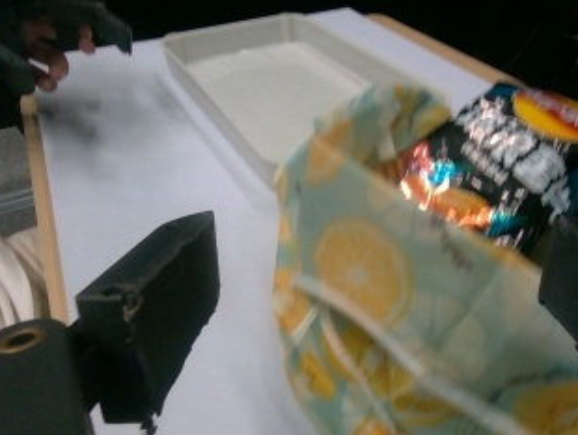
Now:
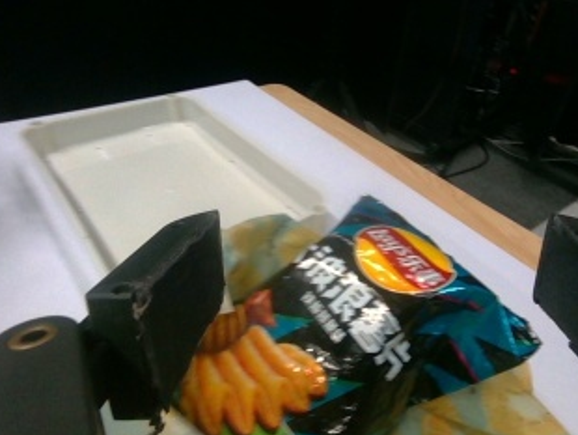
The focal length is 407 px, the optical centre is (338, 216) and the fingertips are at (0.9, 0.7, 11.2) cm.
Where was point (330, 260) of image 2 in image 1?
[489, 114]
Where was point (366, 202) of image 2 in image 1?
[503, 85]
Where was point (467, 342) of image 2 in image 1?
out of view
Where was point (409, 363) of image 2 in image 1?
[567, 212]
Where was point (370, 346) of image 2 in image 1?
[535, 185]
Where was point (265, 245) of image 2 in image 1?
[406, 121]
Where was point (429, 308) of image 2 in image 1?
out of view
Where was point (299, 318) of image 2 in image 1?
[459, 165]
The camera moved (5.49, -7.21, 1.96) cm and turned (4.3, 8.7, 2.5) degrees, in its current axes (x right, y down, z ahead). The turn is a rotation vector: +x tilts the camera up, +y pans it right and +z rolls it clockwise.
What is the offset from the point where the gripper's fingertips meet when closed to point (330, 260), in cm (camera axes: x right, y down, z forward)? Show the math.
In image 1: (489, 114)
Lens distortion: small
Without the rotation = (489, 114) rotated by (-4.3, -8.7, -2.5) degrees = (417, 145)
Parallax in y = 145 - 260 = -115 px
Pixels from centre = 145 - 216 = -71 px
Depth = (focal length · move down - pixels from centre · move ahead) / parallax = (407 · (-7.21) - (-71) · 1.96) / (-115) = (-2934.47 - (-139.16)) / (-115) = -2795.31 / (-115) = 24.3 cm
Right of the camera = (x - centre x) · depth / focal length = (330 - 338) · 24.3 / 407 = -0.5 cm
Down from the camera = (y - centre y) · depth / focal length = (260 - 216) · 24.3 / 407 = 2.6 cm
From the fingertips = (right, down, depth) - fingertips = (-0.5, 2.6, 24.3) - (0.9, 0.7, 11.2) = (-1.4, 1.9, 13.1) cm
Between the fingers? no
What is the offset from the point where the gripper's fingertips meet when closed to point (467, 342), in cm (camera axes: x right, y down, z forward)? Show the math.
In image 1: out of view, so can't triangulate
Estimated depth ≈ 24.0 cm
Right of the camera = (x - centre x) · depth / focal length = (467 - 338) · 24.0 / 407 = 7.6 cm
Down from the camera = (y - centre y) · depth / focal length = (342 - 216) · 24.0 / 407 = 7.4 cm
From the fingertips = (right, down, depth) - fingertips = (7.6, 7.4, 24.0) - (0.9, 0.7, 11.2) = (6.7, 6.7, 12.8) cm
Between the fingers? no
